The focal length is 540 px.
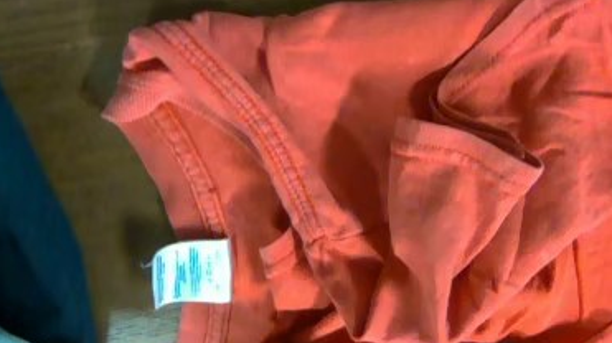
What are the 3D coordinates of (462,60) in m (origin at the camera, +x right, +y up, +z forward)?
(0.064, 0.045, 0.215)

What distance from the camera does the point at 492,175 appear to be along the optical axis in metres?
0.195

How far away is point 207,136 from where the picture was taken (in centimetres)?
23.6

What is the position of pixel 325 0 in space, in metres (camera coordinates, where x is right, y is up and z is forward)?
(0.009, 0.071, 0.224)

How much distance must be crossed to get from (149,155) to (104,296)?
82 millimetres

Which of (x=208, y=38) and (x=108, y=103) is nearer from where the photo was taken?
(x=208, y=38)

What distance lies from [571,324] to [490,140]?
0.420 feet

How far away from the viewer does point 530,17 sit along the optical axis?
0.210 m

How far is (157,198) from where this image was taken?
253 mm

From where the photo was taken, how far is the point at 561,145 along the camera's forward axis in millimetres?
214

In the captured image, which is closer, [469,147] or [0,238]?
[469,147]

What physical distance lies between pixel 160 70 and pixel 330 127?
0.236 feet

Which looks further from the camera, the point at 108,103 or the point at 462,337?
the point at 108,103

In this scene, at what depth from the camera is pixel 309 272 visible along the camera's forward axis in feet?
0.764

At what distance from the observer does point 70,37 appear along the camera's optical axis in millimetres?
233

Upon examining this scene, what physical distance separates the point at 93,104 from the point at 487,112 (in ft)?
0.561

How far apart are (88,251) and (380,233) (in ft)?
0.467

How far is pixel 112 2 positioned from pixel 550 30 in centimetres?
18.0

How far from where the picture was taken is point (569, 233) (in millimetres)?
213

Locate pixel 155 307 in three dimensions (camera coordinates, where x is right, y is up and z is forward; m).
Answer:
(-0.069, -0.063, 0.252)

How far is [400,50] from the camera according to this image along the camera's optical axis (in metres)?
0.217
